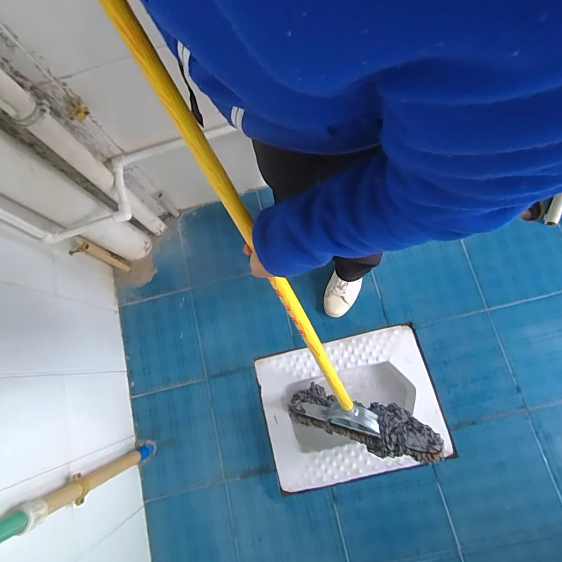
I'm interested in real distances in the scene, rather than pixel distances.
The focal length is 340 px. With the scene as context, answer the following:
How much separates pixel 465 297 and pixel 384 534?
739 mm

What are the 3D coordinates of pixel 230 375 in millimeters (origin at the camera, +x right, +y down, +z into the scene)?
(-164, 307, 1100)

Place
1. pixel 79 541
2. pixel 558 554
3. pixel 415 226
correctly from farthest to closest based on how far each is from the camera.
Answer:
pixel 558 554 > pixel 79 541 > pixel 415 226

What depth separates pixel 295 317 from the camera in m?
0.568

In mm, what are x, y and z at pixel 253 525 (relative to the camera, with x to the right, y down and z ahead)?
(-82, 723, 999)

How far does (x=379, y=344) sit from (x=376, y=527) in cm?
52.3

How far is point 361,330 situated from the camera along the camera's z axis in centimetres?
109.4

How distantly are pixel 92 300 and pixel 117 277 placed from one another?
147 millimetres

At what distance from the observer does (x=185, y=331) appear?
1.135m

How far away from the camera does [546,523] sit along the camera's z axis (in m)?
0.941

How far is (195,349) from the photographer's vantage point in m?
1.120

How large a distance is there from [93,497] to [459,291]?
1173mm

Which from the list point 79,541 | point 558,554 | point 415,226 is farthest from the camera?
point 558,554

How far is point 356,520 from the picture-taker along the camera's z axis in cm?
98.0

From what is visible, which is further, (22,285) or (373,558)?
(373,558)

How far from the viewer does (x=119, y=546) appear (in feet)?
2.971

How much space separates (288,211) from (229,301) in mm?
796

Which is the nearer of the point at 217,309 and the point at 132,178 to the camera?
the point at 132,178

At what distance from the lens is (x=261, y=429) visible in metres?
1.055

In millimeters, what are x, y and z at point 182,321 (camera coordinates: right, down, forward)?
(-332, 135, 1143)

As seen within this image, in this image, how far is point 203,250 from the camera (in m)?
1.188

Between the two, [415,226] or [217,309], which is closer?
[415,226]

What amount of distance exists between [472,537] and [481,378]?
438mm
